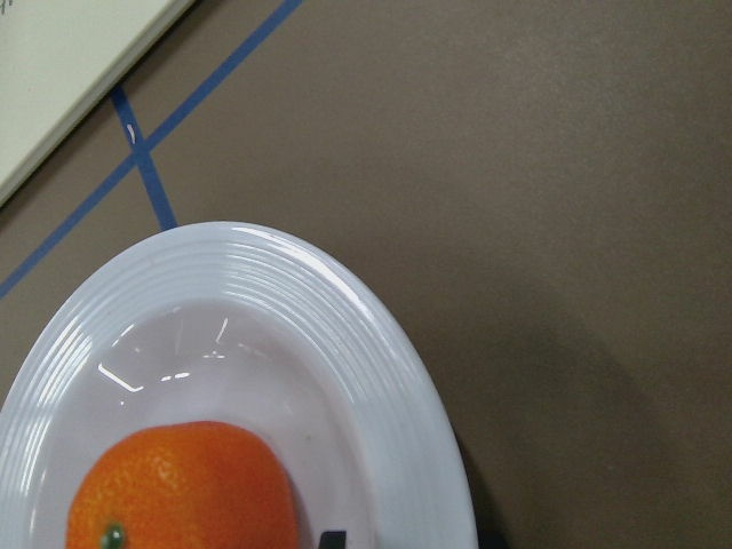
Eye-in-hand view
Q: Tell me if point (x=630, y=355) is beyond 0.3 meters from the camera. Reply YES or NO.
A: NO.
